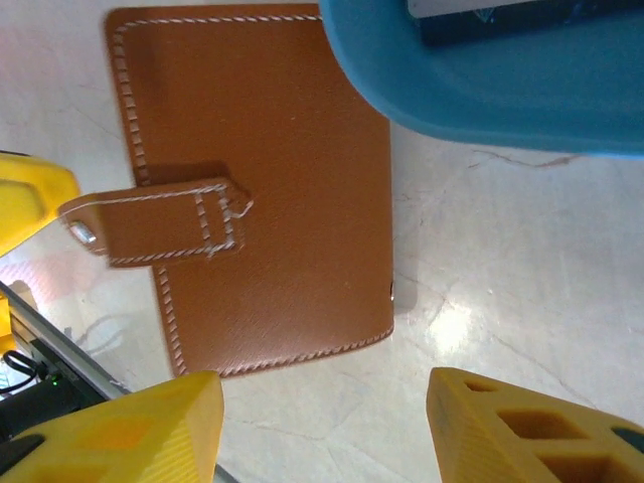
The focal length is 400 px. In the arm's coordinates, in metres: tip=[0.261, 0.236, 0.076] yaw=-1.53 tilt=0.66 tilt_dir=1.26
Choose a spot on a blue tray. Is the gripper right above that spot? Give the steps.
Blue tray: pixel (561, 90)
Going straight down, the gripper lands at: (426, 303)
Error right in the image: about 0.036 m
Error up in the image: about 0.069 m
Image right, in the arm's axes = (cos(yaw), sin(yaw)) = (cos(-1.53), sin(-1.53)) = (0.041, -0.999)
Image up, in the arm's axes = (-sin(yaw), cos(yaw)) = (0.999, 0.041)
Move = error right * image right + error up * image up = 0.036 * (0.041, -0.999) + 0.069 * (0.999, 0.041) = (0.070, -0.033) m
Target = tip + move = (0.261, 0.236) + (0.070, -0.033) = (0.331, 0.203) m
Distance to move = sqrt(0.070^2 + (-0.033)^2) = 0.077 m
Lined up (within 0.02 m)? 0.077 >= 0.02, so no
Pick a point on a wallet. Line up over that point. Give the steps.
Wallet: pixel (256, 213)
Going straight down, the gripper lands at: (426, 303)
Error right in the image: about -0.034 m
Error up in the image: about 0.037 m
Image right, in the arm's axes = (cos(yaw), sin(yaw)) = (cos(-1.53), sin(-1.53)) = (0.041, -0.999)
Image up, in the arm's axes = (-sin(yaw), cos(yaw)) = (0.999, 0.041)
Move = error right * image right + error up * image up = -0.034 * (0.041, -0.999) + 0.037 * (0.999, 0.041) = (0.036, 0.035) m
Target = tip + move = (0.261, 0.236) + (0.036, 0.035) = (0.297, 0.271) m
Distance to move = sqrt(0.036^2 + 0.035^2) = 0.050 m
Lined up to begin with (within 0.02 m)? 0.050 >= 0.02, so no
